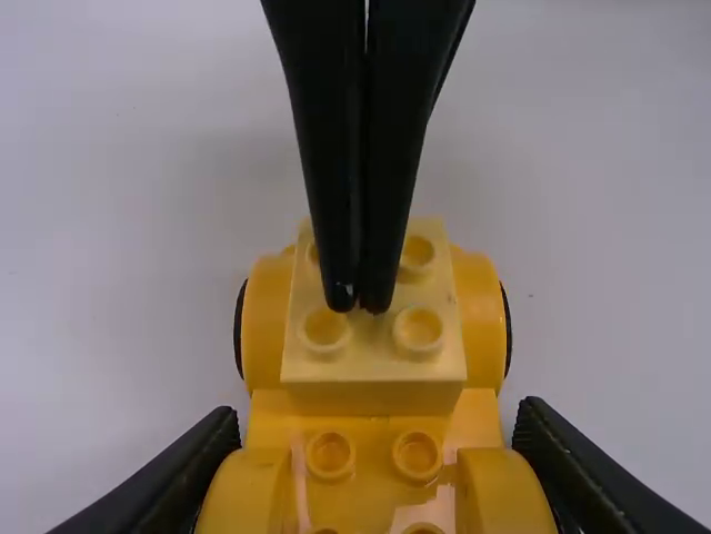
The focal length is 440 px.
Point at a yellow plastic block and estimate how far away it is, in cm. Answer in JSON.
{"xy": [396, 362], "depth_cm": 7.8}
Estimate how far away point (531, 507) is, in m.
0.064
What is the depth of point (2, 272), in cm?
13.8
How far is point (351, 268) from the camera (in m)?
0.068
